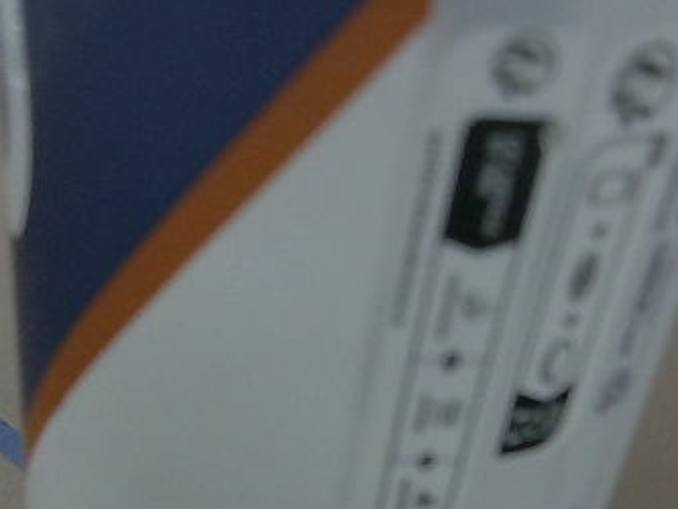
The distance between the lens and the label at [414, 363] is 7.5 cm.
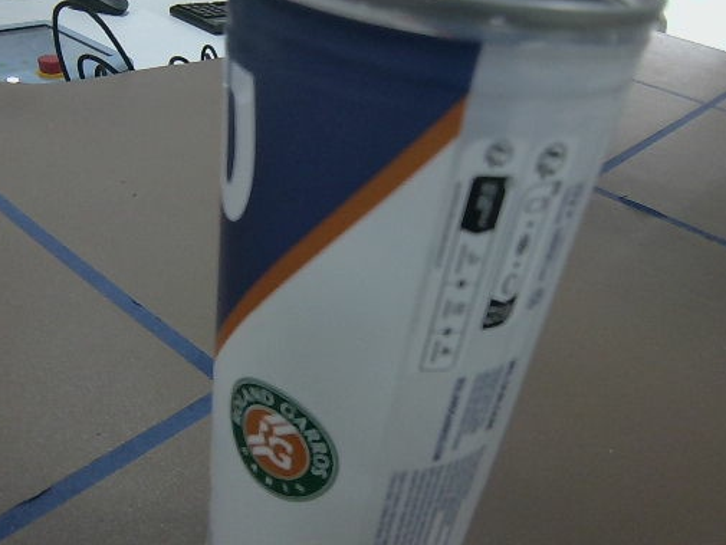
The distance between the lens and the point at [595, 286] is 44.5 cm.
